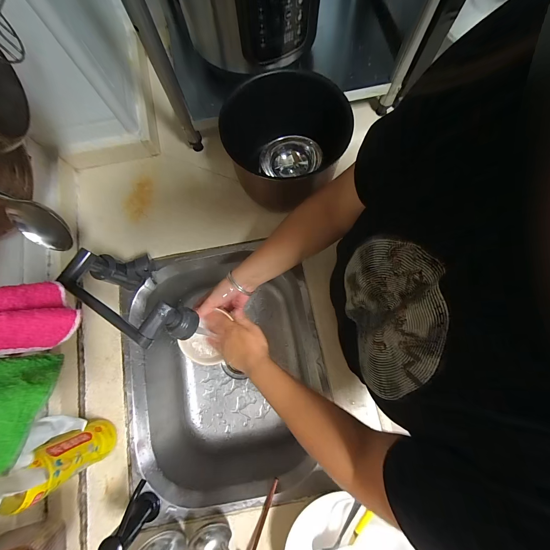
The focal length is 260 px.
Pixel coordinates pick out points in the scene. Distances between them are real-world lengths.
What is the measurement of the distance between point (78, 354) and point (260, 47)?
701 millimetres

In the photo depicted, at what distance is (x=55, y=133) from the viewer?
56.9cm

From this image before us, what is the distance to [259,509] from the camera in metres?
0.461

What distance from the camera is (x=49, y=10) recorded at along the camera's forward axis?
0.381 meters

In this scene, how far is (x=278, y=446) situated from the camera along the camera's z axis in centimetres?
64.4

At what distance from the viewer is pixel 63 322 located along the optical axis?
0.877ft

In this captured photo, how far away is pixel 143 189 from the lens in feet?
2.052

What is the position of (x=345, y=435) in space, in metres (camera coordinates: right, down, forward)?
(0.089, 0.204, 0.332)

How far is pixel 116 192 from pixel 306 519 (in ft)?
2.602

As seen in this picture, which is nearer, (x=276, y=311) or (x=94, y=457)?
(x=94, y=457)

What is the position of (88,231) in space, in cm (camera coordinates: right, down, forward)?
(-43.8, -10.3, 61.4)

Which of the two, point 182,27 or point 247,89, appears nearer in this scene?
point 247,89

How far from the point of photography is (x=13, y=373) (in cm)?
24.6

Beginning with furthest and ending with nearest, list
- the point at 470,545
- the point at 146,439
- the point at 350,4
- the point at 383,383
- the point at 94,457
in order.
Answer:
1. the point at 350,4
2. the point at 146,439
3. the point at 94,457
4. the point at 383,383
5. the point at 470,545

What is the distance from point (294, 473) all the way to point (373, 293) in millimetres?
418

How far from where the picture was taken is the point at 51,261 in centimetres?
54.4

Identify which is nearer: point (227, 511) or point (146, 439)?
point (227, 511)

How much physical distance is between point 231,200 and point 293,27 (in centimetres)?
33.8

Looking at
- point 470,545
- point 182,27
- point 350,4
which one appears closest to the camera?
point 470,545

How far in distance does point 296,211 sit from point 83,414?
0.574 metres

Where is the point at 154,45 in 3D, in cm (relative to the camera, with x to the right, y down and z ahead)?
(-19.0, -36.2, 41.1)

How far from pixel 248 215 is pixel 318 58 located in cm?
51.1

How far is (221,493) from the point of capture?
1.601 ft
